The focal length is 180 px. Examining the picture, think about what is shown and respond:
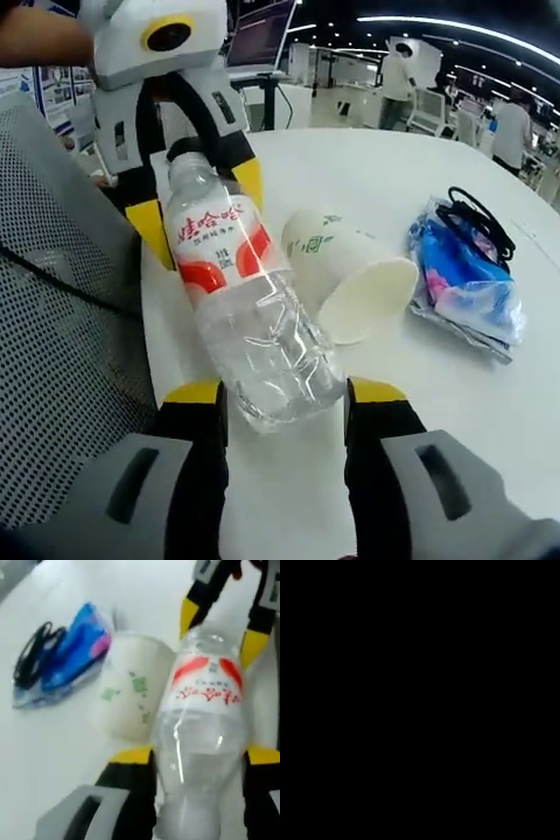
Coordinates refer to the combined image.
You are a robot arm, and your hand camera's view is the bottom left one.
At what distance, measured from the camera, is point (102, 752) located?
0.19m

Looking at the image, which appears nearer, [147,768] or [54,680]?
[147,768]

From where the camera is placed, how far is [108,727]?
144mm

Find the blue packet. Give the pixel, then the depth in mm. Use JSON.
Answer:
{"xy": [68, 653], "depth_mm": 233}

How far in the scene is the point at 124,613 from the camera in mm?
273

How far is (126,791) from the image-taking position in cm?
7.4

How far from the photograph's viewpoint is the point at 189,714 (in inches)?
3.62

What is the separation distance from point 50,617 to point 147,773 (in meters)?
0.40

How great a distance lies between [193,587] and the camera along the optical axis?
146 millimetres

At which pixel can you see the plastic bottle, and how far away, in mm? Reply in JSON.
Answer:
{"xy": [202, 726], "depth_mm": 88}

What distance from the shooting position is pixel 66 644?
233mm

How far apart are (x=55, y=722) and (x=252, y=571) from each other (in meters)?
0.41

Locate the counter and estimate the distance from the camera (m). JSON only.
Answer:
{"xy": [128, 562], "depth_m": 0.371}

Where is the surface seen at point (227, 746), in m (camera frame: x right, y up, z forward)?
(0.042, -0.025, 0.083)

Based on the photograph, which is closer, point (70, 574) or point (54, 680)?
point (54, 680)

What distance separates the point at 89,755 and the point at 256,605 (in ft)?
0.72

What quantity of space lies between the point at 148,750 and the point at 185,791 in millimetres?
35

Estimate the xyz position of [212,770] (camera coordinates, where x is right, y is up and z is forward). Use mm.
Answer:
(32, -35, 79)

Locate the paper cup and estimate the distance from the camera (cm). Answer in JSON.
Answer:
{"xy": [128, 694], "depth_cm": 14.2}

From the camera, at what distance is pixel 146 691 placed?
0.460ft

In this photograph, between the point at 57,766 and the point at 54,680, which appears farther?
the point at 54,680
